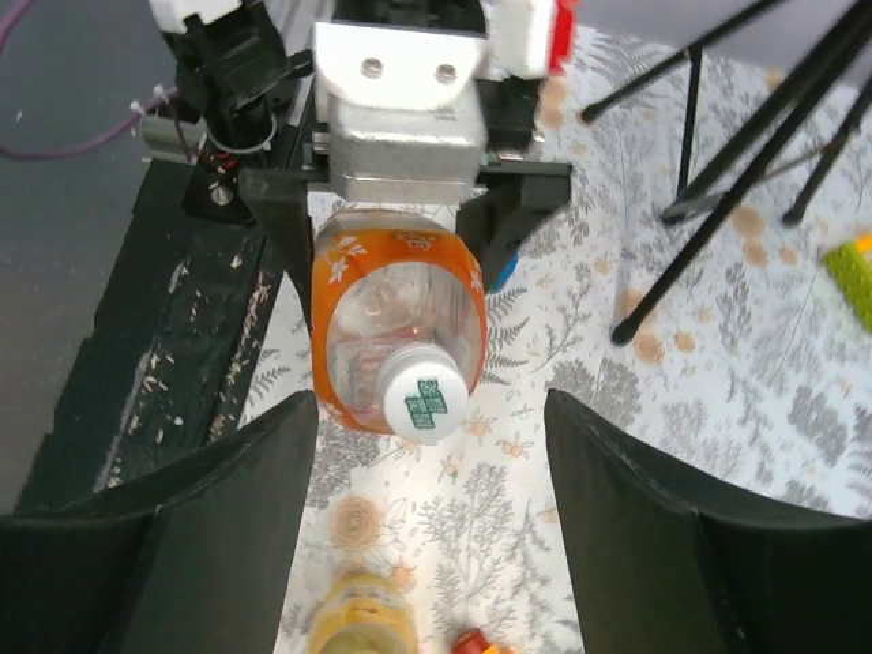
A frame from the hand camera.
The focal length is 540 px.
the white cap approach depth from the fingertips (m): 0.016
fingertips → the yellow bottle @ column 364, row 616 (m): 0.162
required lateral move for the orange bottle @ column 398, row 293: left
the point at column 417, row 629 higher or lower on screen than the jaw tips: lower
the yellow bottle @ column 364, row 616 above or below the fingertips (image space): below
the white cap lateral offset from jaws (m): 0.003 left
